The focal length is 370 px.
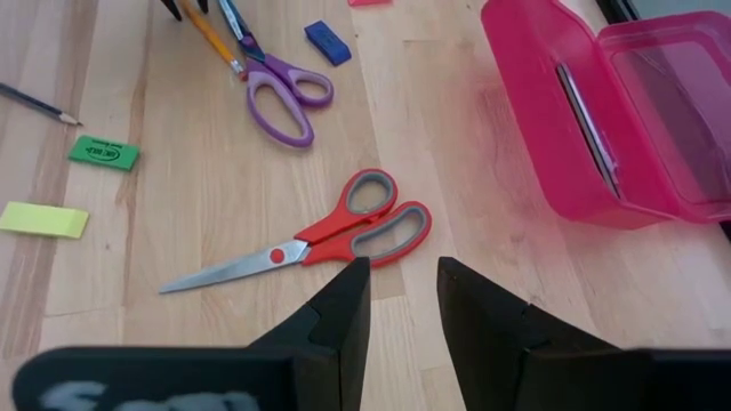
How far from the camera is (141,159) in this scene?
280 millimetres

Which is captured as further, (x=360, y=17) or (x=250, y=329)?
(x=360, y=17)

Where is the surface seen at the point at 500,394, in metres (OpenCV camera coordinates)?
(0.025, 0.034, 0.067)

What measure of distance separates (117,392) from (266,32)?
0.370 meters

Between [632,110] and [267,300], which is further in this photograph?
[632,110]

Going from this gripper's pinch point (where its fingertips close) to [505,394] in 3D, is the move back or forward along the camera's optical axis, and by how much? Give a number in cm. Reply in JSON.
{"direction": "back", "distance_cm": 4.4}

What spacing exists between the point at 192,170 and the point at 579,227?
317 mm

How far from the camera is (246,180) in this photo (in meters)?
0.285

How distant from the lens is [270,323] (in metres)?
0.246

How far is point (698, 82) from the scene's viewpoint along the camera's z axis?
0.366 metres

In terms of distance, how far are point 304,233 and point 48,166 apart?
0.639 ft

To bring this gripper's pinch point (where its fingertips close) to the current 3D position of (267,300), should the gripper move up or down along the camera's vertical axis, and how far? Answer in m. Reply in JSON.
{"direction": "down", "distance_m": 0.045}

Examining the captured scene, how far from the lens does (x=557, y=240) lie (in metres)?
0.300

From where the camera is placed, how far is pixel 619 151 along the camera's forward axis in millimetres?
329

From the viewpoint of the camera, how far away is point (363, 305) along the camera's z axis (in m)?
0.081

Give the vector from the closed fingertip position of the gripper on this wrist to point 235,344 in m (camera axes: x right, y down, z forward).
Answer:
(-0.095, 0.070, 0.129)

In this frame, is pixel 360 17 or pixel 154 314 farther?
pixel 360 17

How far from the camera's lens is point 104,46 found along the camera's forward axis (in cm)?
31.7

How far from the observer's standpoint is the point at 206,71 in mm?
321

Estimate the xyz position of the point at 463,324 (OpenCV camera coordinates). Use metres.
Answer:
(0.022, 0.027, 0.084)

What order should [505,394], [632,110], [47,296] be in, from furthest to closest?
1. [632,110]
2. [47,296]
3. [505,394]

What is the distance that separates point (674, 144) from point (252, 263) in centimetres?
39.8

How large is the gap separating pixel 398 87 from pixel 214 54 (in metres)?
0.168

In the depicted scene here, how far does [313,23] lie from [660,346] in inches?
15.97

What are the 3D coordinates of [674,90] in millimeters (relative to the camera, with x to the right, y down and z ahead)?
(310, -119, 369)

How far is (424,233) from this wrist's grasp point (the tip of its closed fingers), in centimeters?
17.1

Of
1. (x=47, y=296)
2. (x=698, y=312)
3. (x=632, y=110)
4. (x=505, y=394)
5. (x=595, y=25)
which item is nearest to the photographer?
(x=505, y=394)
